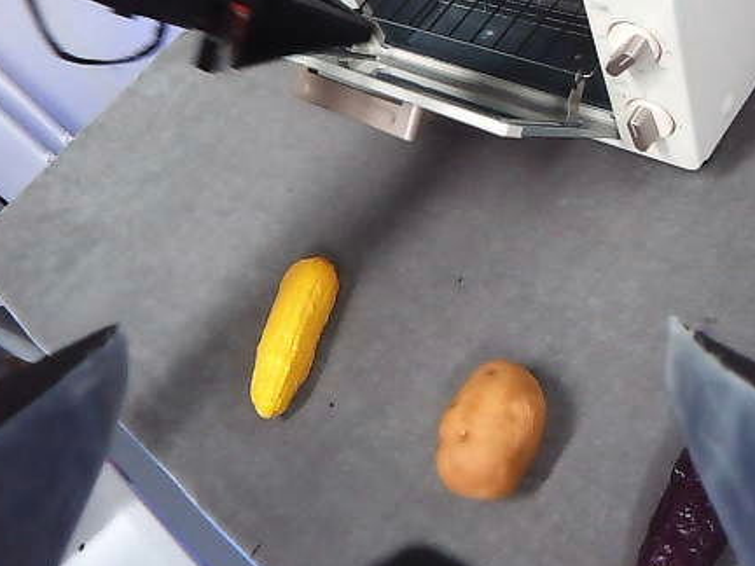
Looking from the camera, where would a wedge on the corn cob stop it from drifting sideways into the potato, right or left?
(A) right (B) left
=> (A) right
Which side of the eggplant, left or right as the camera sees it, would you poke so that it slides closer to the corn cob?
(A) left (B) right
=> (B) right
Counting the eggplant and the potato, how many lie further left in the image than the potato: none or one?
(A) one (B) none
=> (B) none
